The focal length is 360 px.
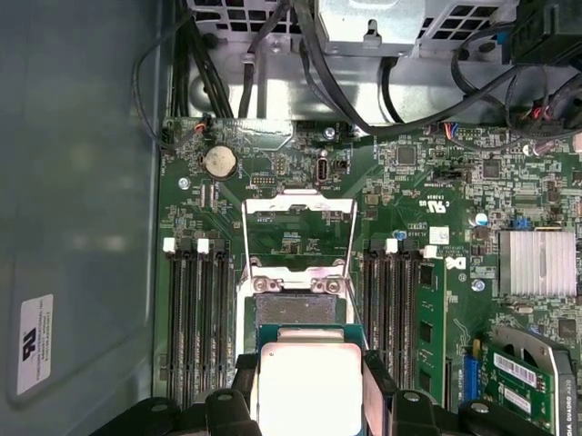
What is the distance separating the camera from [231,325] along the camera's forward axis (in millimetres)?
230

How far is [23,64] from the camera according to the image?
10.9 cm

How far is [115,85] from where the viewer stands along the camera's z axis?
0.576 feet

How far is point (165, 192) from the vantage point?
235mm

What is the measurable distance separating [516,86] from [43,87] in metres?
0.276

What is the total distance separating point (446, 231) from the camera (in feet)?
0.783

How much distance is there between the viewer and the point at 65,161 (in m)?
0.136

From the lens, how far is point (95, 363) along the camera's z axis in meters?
0.162

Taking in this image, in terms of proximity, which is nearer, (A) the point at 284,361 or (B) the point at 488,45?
(A) the point at 284,361

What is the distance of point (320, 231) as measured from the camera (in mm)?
236

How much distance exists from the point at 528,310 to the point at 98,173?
267mm

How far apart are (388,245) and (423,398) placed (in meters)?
0.120

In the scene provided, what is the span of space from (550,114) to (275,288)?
21.5 centimetres

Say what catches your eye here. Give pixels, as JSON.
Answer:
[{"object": "cpu cover", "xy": [299, 197]}]

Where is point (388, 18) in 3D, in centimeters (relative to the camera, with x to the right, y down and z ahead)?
(4.4, -9.1, 16.0)

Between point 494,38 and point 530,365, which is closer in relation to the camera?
point 530,365

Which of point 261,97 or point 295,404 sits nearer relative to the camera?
point 295,404

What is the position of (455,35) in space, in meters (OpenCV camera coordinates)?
(0.114, -0.128, 0.246)
